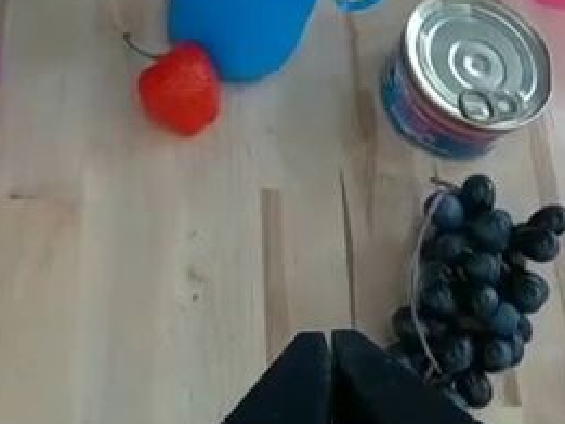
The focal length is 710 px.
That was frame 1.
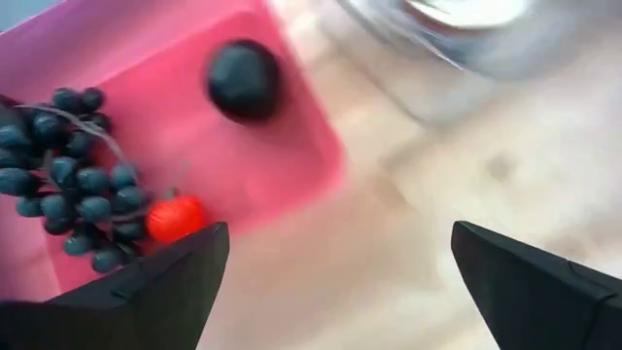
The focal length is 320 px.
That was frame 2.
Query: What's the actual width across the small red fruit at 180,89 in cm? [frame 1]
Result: 4.0 cm.
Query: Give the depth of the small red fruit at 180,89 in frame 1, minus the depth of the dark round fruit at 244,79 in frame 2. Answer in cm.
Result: 13.9 cm.
